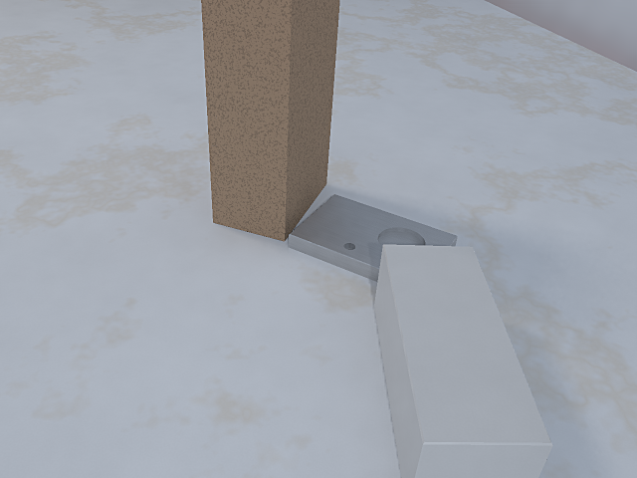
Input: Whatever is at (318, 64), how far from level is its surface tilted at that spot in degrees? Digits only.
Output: 90
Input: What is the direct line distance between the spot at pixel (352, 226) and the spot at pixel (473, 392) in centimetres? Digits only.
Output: 18
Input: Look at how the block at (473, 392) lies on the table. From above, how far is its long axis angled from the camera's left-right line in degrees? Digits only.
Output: 88
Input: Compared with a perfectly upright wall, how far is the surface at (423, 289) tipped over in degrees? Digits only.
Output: 90
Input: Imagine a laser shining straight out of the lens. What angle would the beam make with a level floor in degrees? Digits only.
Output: 35
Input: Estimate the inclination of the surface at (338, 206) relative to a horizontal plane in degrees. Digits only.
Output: 0
